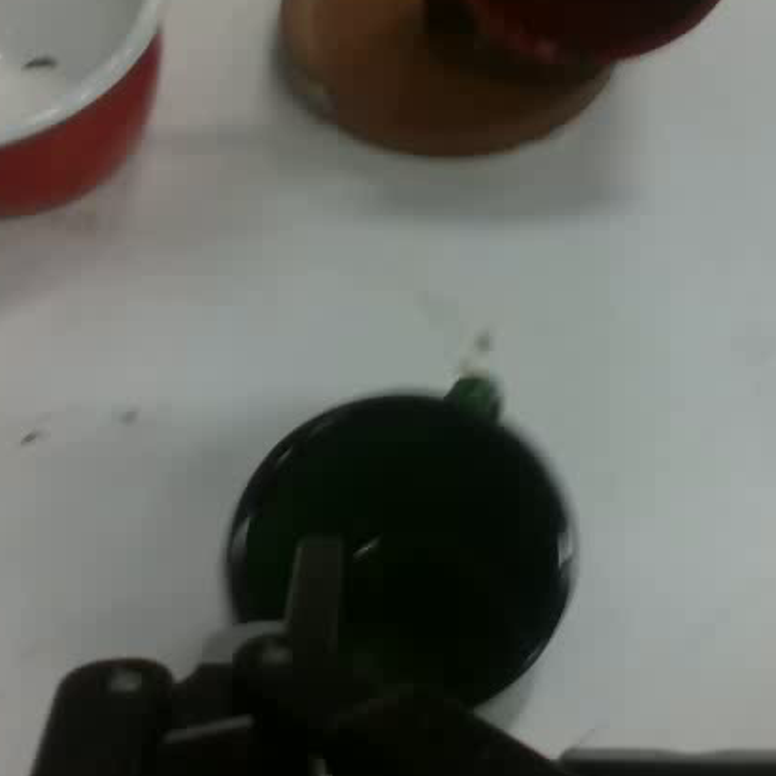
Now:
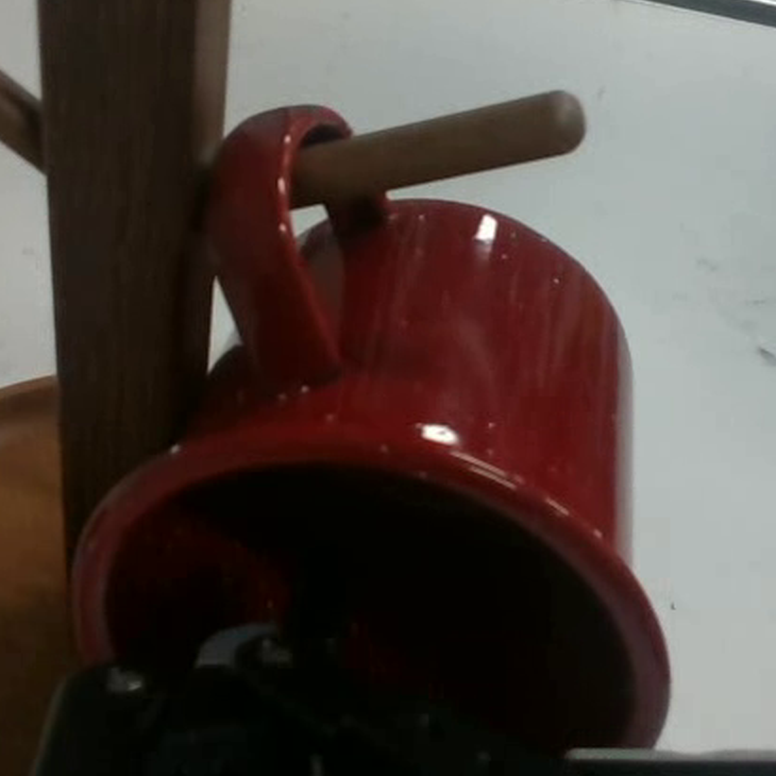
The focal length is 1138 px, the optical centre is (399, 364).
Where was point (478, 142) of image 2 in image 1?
out of view
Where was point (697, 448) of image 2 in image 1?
out of view
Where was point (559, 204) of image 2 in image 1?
out of view
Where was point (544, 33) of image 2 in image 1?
out of view
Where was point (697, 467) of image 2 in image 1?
out of view
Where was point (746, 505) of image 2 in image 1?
out of view
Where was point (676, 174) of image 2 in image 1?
out of view
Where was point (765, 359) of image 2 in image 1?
out of view
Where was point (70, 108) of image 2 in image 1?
out of view
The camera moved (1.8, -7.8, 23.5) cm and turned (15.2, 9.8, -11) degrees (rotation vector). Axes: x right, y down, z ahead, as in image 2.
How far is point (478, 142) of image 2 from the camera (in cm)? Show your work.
Same point in image 1: out of view, so can't triangulate
Depth ≈ 16.9 cm
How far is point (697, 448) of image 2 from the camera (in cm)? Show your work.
Same point in image 1: out of view, so can't triangulate
Depth ≈ 37.8 cm
